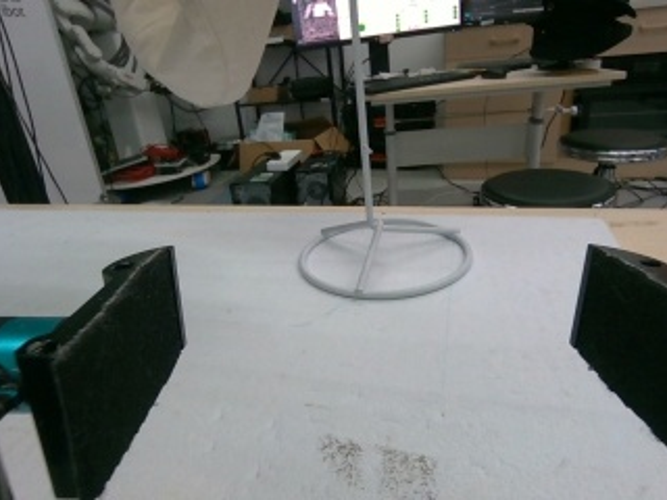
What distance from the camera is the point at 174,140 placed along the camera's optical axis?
317.6 centimetres

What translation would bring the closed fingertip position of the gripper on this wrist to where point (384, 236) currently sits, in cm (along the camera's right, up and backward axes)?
(3.8, 1.8, -29.4)

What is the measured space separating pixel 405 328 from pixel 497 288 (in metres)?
0.079

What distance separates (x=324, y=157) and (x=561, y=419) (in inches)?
74.93

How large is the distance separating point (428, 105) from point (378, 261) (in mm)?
2530

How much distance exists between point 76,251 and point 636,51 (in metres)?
2.557

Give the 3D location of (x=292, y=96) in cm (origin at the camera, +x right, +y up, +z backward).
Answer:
(-26.7, 100.4, -296.1)

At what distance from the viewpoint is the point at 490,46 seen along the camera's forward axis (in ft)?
7.474

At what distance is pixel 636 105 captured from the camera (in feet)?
7.478

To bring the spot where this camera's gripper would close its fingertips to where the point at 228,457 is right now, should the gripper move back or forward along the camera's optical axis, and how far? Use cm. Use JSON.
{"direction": "forward", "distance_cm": 9.1}

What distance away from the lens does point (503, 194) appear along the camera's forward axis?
1.122 metres

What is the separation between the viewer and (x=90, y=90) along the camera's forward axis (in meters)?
2.446

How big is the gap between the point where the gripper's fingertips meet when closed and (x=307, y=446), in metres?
0.125

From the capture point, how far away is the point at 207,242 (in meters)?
0.432

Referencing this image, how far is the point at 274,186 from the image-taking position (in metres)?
1.693

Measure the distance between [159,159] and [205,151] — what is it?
16.44 inches

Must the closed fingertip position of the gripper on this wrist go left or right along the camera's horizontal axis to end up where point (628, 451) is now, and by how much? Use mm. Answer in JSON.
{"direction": "right", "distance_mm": 114}

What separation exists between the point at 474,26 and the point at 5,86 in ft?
5.075

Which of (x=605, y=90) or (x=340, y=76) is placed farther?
(x=340, y=76)

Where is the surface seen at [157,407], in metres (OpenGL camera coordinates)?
(-0.092, -0.082, -0.235)

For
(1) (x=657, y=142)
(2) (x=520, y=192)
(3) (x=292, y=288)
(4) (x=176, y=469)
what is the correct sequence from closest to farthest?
1. (4) (x=176, y=469)
2. (3) (x=292, y=288)
3. (2) (x=520, y=192)
4. (1) (x=657, y=142)

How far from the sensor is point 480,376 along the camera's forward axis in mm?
235

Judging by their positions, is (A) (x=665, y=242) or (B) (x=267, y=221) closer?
(A) (x=665, y=242)

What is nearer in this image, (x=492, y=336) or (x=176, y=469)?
(x=176, y=469)

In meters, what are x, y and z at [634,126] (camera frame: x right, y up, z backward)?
(1.536, 0.633, -2.307)

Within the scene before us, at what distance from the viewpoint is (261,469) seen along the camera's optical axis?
195 millimetres

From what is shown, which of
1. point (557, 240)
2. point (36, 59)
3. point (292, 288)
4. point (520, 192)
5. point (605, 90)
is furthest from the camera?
point (605, 90)
